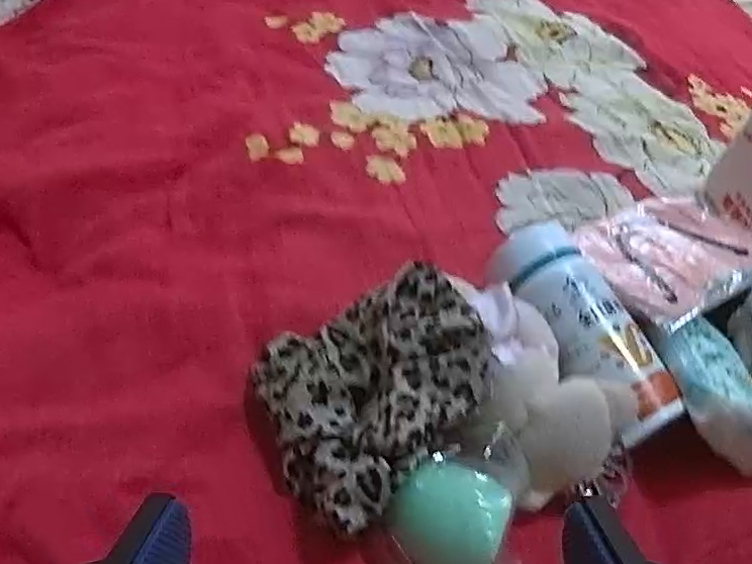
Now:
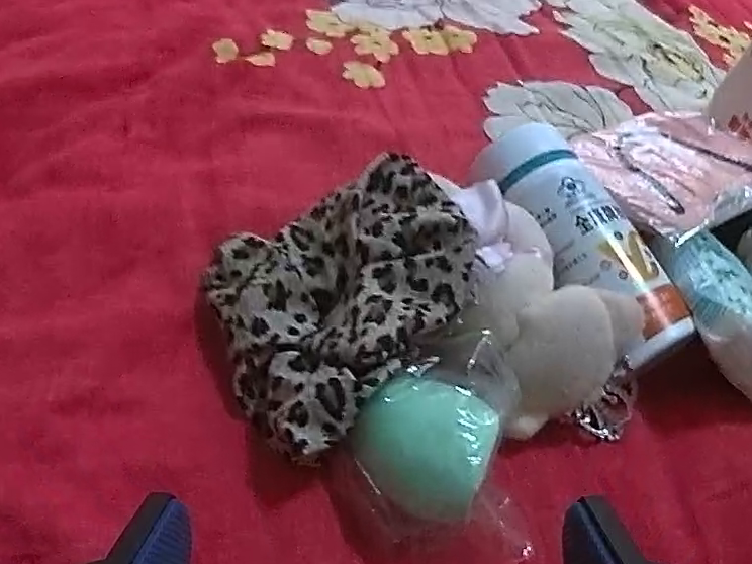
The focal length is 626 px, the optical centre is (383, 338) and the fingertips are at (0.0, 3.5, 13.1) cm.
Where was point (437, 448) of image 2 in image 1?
[460, 523]
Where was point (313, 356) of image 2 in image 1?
[353, 447]
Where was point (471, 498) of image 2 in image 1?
out of view
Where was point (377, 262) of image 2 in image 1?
[406, 362]
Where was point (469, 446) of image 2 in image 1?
[486, 521]
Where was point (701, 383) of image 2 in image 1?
[690, 457]
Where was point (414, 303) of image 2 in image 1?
[439, 400]
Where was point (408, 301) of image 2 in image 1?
[434, 398]
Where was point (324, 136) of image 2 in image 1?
[353, 236]
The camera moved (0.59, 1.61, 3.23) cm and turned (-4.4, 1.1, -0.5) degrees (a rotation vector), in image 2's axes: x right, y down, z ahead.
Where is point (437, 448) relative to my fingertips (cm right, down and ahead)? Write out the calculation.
Same point in image 1: (460, 523)
Lens distortion: too large to triangulate
Depth ≈ 17.4 cm
Right of the camera = (x - centre x) * depth / focal length = (437 - 383) * 17.4 / 626 = 1.5 cm
Down from the camera = (y - centre y) * depth / focal length = (448 - 338) * 17.4 / 626 = 3.1 cm
Offset = (right, down, depth) - fingertips = (1.5, 3.1, 17.4) - (0.0, 3.5, 13.1) = (1.5, -0.4, 4.3) cm
Between the fingers? no
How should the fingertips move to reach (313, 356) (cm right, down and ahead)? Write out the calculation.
Same point in image 1: (353, 447)
Lens distortion: small
With the camera's turn undone = (353, 447) rotated by (4.4, -1.1, 0.5) degrees = (341, 398)
Disparity in y = 398 - 356 = 42 px
Pixels from centre = 398 - 338 = 60 px
Depth = (focal length * move down - pixels from centre * move ahead) / disparity = (626 * 1.61 - 60 * 3.23) / 42 = (1007.86 - 193.8) / 42 = 814.06 / 42 = 19.4 cm
Right of the camera = (x - centre x) * depth / focal length = (313 - 383) * 19.4 / 626 = -2.2 cm
Down from the camera = (y - centre y) * depth / focal length = (356 - 338) * 19.4 / 626 = 0.6 cm
Offset = (right, down, depth) - fingertips = (-2.2, 0.6, 19.4) - (0.0, 3.5, 13.1) = (-2.2, -2.9, 6.3) cm
Between the fingers? no
